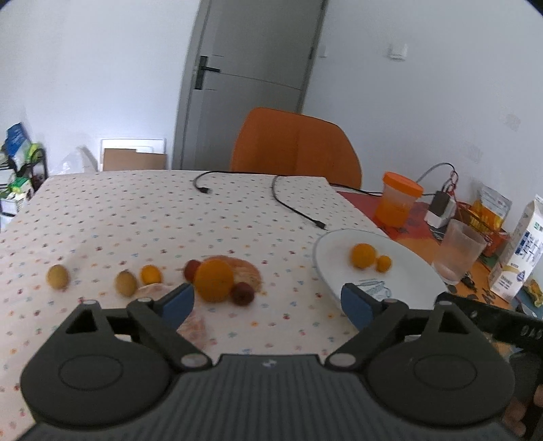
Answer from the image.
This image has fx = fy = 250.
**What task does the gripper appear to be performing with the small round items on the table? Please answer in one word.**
Picking

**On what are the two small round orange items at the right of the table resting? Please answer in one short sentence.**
They are resting on the white plate.

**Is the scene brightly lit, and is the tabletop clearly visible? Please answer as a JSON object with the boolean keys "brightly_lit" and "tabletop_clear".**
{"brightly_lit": true, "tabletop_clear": true}

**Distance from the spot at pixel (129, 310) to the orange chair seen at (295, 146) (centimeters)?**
84.8 cm

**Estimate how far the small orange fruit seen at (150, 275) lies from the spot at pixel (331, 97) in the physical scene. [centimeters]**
159.8 cm

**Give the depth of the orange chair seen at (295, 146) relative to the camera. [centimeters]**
85.6 cm

